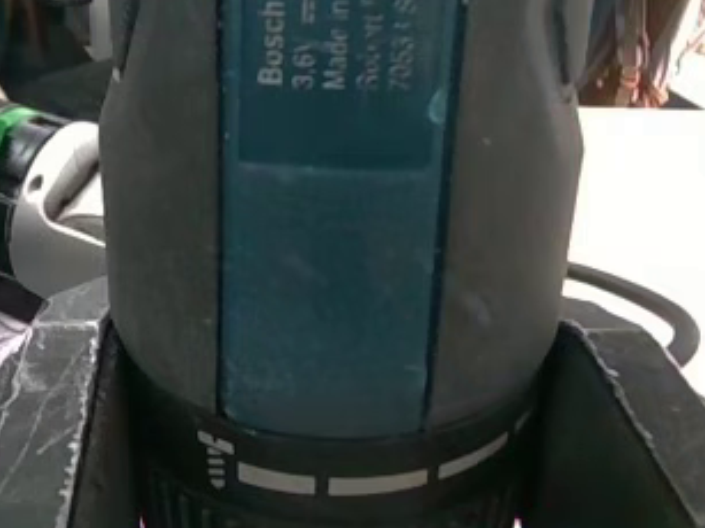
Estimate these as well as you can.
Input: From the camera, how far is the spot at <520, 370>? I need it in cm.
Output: 7.4 cm.
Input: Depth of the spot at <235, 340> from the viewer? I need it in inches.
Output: 2.6 in.
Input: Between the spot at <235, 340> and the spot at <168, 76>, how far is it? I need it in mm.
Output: 20 mm.
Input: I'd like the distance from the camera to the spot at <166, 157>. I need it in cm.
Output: 6.3 cm.
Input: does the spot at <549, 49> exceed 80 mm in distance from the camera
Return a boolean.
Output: False
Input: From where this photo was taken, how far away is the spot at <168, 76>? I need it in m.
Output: 0.061 m.
